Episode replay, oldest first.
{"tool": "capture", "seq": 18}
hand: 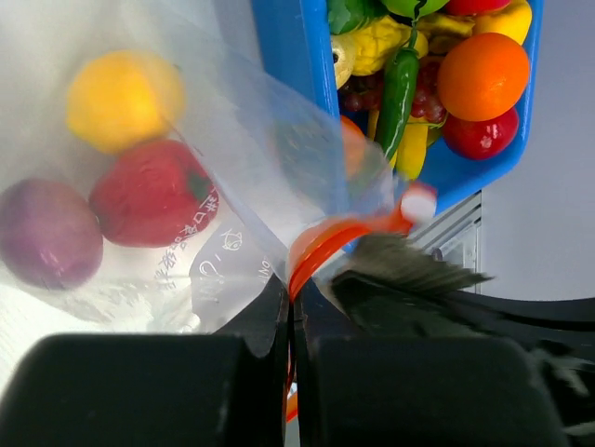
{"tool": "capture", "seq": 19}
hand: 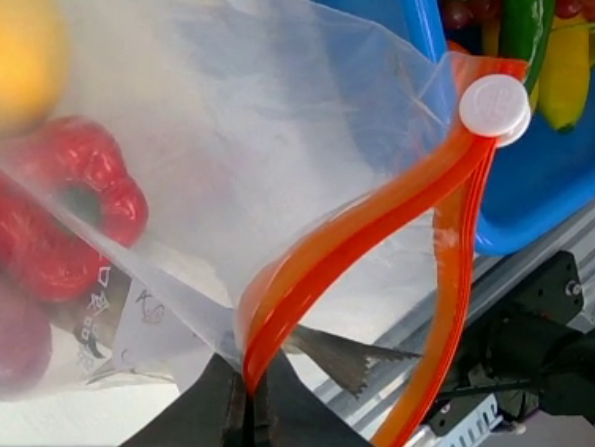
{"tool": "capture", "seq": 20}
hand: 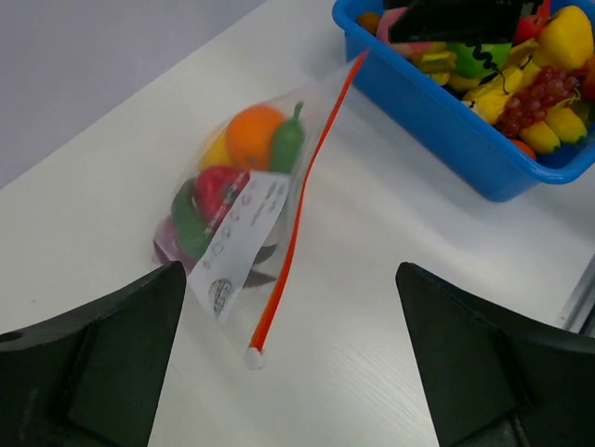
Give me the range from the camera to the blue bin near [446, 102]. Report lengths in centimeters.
44.4cm
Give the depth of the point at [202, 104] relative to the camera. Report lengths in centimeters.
59.2cm
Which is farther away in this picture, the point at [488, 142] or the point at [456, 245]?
the point at [456, 245]
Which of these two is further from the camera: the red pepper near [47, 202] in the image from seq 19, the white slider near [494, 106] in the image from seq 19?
the red pepper
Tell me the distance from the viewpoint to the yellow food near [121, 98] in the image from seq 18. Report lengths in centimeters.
27.3cm
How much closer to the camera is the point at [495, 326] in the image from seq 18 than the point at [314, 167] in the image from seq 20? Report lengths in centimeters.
40.7cm
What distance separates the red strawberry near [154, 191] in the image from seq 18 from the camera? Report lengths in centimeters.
27.9cm
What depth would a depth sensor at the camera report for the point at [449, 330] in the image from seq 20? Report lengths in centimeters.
10.3cm
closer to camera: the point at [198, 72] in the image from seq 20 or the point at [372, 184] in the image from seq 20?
the point at [372, 184] in the image from seq 20
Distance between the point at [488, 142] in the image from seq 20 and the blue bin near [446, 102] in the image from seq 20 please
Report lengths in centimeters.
7.0cm
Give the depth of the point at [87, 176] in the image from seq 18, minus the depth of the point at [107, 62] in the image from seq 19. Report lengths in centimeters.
-4.6cm
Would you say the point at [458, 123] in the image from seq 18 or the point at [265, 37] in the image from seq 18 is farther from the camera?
the point at [458, 123] in the image from seq 18
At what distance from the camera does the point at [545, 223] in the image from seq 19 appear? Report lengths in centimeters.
35.8cm
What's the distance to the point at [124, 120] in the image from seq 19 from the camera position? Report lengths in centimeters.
33.7cm
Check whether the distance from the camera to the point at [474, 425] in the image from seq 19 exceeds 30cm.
yes
